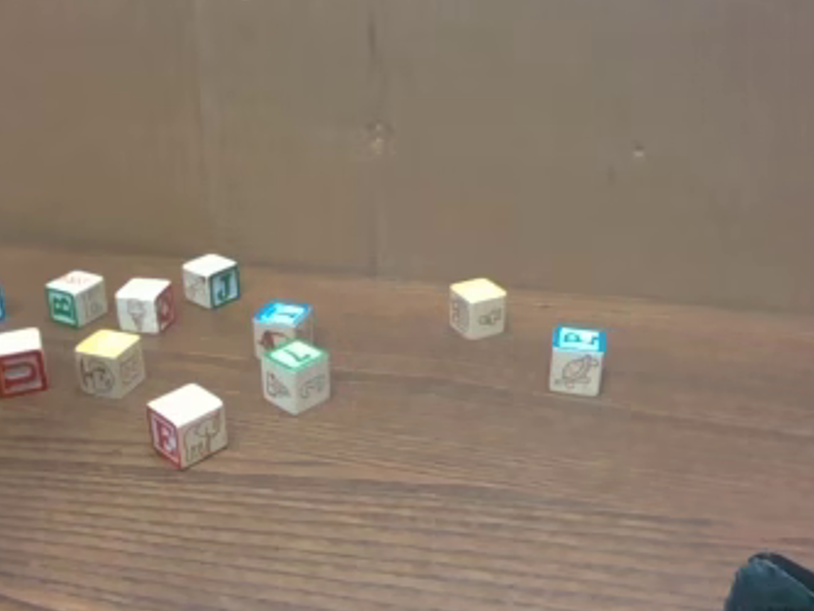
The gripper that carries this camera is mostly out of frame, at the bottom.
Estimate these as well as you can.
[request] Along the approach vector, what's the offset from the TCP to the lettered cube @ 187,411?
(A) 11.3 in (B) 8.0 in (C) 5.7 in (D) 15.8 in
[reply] (A)
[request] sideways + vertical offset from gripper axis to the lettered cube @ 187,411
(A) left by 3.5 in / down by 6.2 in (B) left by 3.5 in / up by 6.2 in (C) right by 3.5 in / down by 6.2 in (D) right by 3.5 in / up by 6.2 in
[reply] (A)
